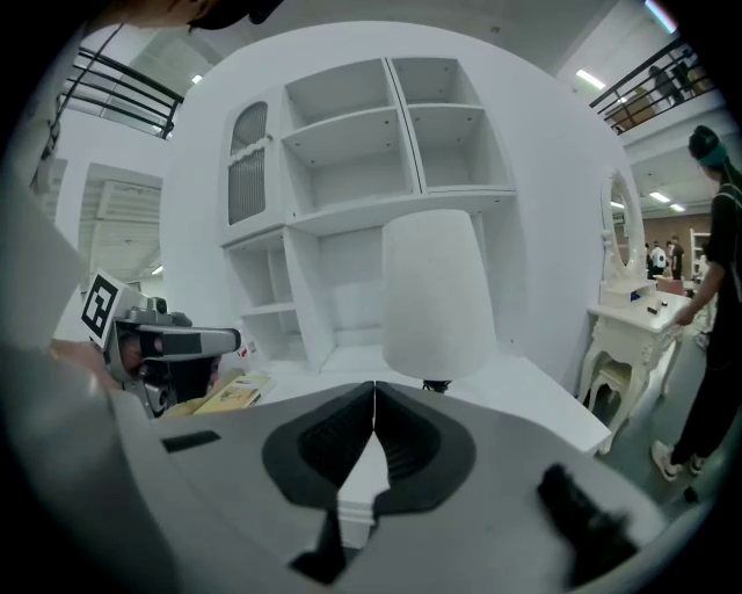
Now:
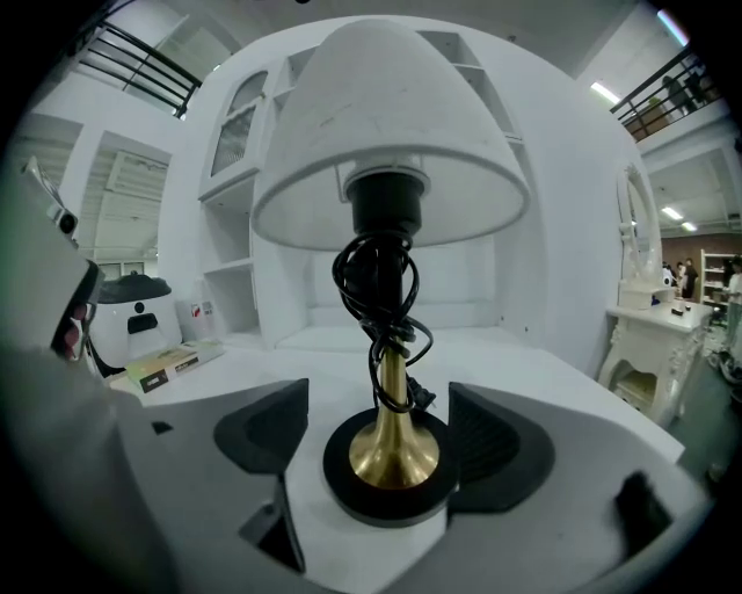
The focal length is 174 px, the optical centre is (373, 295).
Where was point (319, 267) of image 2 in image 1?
[340, 297]
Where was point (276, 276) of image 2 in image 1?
[312, 315]
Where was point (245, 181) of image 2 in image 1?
[271, 234]
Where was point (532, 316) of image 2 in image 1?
[516, 332]
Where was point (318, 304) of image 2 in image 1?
[341, 329]
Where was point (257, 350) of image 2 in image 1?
[306, 378]
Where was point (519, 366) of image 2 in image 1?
[505, 372]
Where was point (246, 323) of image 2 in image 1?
[279, 349]
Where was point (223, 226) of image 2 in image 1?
[247, 268]
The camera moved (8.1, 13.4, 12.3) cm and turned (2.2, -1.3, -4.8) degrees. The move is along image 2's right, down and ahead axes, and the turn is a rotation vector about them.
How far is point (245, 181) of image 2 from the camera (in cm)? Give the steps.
In image 1: (271, 234)
Lens distortion: too large to triangulate
Depth ≈ 39.2 cm
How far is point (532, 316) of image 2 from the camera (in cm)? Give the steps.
In image 1: (516, 332)
Lens distortion: too large to triangulate
Depth ≈ 35.7 cm
